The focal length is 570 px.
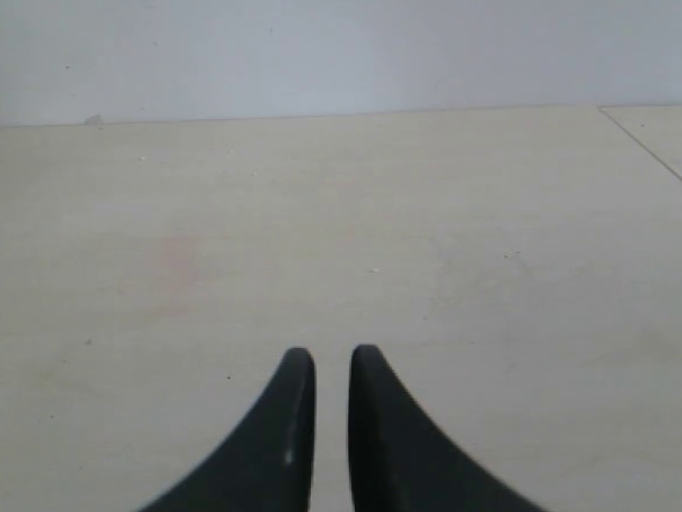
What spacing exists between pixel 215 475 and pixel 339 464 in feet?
0.813

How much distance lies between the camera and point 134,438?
0.319 metres

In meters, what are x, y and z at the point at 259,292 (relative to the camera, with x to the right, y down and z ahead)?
(-0.060, 0.027, 0.417)

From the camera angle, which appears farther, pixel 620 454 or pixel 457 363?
pixel 457 363

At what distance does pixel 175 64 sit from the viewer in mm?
632

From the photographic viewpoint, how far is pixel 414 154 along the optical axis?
23.41 inches

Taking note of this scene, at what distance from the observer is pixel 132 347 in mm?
375

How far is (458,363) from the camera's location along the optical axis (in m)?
0.361

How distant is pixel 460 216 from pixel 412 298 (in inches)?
4.78

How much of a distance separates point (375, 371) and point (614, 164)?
1.801 ft

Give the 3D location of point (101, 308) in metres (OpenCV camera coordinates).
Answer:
(-0.170, 0.037, 0.406)

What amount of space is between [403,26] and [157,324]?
1.397 ft

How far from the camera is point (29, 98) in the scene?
2.114 ft

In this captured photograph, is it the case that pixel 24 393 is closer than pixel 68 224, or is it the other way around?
pixel 24 393

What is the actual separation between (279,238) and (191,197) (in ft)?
0.369

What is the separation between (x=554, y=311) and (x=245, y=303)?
0.216 m

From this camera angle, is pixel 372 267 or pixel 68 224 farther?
pixel 68 224

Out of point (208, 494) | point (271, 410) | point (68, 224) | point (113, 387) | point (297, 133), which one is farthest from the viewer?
point (297, 133)

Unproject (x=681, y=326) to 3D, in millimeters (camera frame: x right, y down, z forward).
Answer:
(226, 47, 388)

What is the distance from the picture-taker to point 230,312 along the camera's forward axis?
40.1 cm

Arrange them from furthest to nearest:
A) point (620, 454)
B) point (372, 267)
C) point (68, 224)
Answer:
point (68, 224)
point (372, 267)
point (620, 454)

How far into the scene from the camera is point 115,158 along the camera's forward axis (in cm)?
59.4

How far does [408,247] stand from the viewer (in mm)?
461
